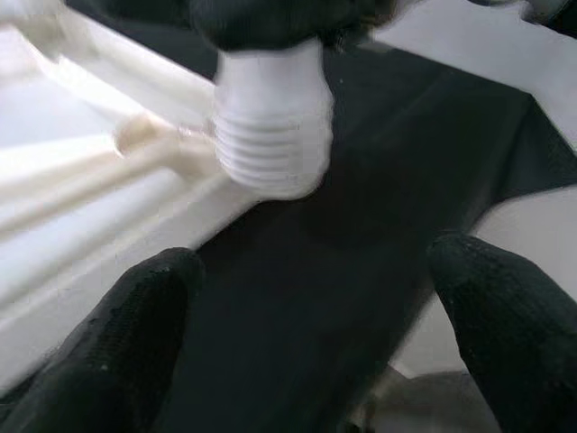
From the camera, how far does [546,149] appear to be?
0.39m

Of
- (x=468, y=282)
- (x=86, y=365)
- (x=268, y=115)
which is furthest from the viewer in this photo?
(x=268, y=115)

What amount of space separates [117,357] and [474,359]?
71mm

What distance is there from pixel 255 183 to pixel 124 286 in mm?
92

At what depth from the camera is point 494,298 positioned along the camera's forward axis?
73 mm

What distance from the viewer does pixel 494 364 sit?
2.83 inches

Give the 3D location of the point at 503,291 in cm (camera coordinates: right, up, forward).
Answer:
(4.1, -1.5, 7.2)

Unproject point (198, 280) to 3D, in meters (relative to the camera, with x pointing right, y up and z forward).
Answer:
(-0.025, -0.017, 0.097)

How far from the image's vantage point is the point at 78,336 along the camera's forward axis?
64 mm

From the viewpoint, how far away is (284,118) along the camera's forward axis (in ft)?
0.46

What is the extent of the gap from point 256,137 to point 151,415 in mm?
103

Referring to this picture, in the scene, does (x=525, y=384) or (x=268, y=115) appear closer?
(x=525, y=384)

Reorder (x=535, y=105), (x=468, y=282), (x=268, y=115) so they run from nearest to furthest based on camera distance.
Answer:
(x=468, y=282) < (x=268, y=115) < (x=535, y=105)

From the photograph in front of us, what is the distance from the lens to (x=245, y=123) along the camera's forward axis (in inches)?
5.56

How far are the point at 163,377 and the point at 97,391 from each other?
0.02 meters

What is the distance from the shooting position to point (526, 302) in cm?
6.7

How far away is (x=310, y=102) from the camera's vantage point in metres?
0.14

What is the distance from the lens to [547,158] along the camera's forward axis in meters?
0.39

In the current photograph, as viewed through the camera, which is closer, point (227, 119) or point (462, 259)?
point (462, 259)

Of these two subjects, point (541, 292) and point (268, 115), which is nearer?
point (541, 292)

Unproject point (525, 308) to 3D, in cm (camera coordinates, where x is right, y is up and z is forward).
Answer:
(4.2, -1.6, 6.6)

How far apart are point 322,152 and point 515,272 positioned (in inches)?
4.06

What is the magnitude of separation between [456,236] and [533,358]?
38mm
